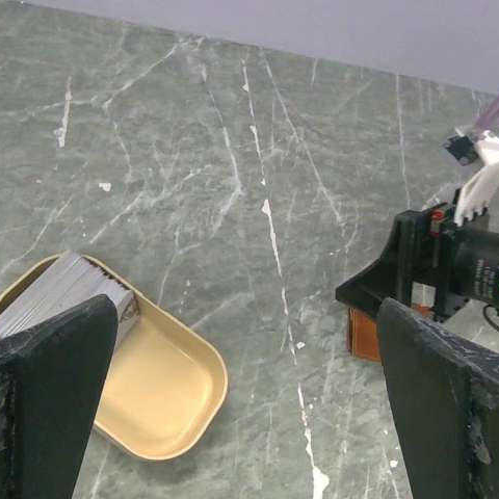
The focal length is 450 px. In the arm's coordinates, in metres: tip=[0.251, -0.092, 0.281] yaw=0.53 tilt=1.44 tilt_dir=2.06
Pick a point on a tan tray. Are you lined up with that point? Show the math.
Tan tray: at (164, 392)
Going straight down, the gripper lands at: (147, 433)
Error right in the image ≈ 0.010 m
Error up in the image ≈ 0.033 m
Image right, in the arm's axes = (cos(yaw), sin(yaw)) = (cos(0.53), sin(0.53)) = (0.863, 0.506)
Image up, in the arm's axes = (-sin(yaw), cos(yaw)) = (-0.506, 0.863)
Move = error right × image right + error up × image up = 0.010 × (0.863, 0.506) + 0.033 × (-0.506, 0.863) = (-0.008, 0.034) m
Target = tip + move = (0.251, -0.092) + (-0.008, 0.034) = (0.243, -0.058) m
Distance to move = √((-0.008)² + 0.034²) = 0.035 m
Lined up (within 0.02 m)? 0.035 ≥ 0.02, so no
